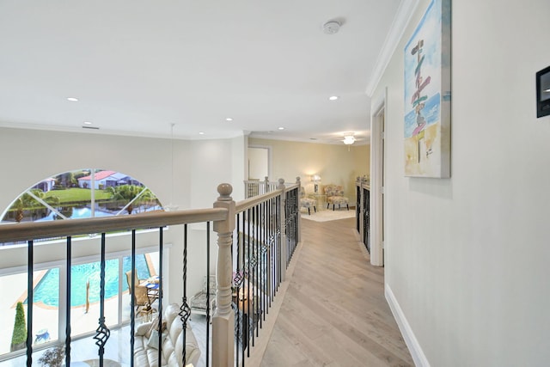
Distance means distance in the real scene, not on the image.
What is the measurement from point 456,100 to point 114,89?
3.83 m

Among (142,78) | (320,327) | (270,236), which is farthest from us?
(142,78)

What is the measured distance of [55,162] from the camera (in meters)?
5.63

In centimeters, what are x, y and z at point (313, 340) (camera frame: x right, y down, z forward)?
(29, 120, 180)

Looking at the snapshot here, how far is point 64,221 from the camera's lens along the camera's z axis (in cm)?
80

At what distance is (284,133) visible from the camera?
7.03 m

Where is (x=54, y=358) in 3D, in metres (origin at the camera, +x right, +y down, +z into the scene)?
(-4.26, 3.39, 4.55)

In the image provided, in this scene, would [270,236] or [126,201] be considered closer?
[270,236]

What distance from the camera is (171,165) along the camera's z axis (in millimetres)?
7215

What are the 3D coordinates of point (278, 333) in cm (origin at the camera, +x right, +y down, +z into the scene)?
(3, 119, 187)

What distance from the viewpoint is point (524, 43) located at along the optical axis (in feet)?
2.28

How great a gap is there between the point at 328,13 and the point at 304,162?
6.48m

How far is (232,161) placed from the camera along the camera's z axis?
7.16m

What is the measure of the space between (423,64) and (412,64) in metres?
0.18

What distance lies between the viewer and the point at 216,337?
50.1 inches

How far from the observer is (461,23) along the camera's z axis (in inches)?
40.3

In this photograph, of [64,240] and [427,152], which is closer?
[427,152]

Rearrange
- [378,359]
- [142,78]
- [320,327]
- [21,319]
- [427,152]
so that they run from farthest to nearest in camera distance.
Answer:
1. [21,319]
2. [142,78]
3. [320,327]
4. [378,359]
5. [427,152]

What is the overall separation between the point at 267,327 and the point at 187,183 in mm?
6330

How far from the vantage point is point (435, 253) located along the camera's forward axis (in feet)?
4.23

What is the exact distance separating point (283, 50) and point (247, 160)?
4614mm

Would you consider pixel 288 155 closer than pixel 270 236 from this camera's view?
No

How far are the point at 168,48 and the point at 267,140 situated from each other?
5331 millimetres
